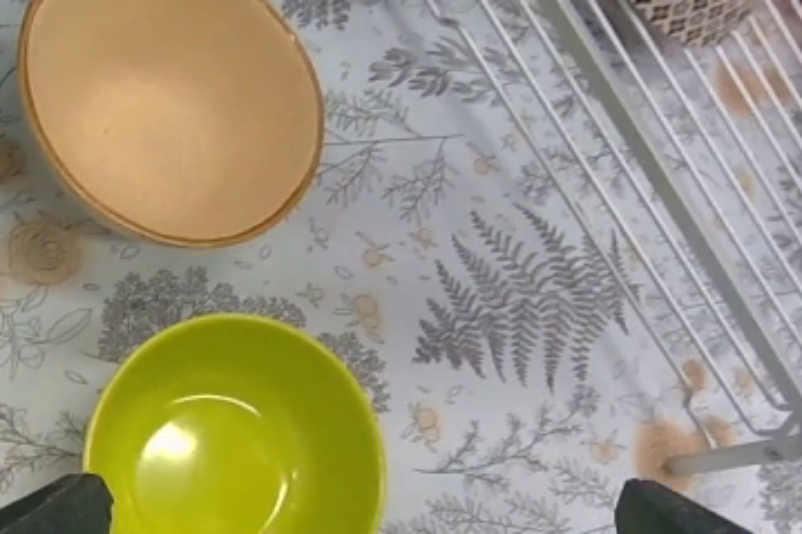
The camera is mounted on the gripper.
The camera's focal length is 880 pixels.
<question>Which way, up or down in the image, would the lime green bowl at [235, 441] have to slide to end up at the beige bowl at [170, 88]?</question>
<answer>Up.</answer>
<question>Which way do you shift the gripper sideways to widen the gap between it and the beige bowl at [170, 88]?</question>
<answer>Right.</answer>
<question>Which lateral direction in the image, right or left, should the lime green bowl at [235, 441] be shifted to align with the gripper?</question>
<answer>Right.</answer>
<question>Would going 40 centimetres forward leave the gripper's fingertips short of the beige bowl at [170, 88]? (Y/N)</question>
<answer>N.</answer>
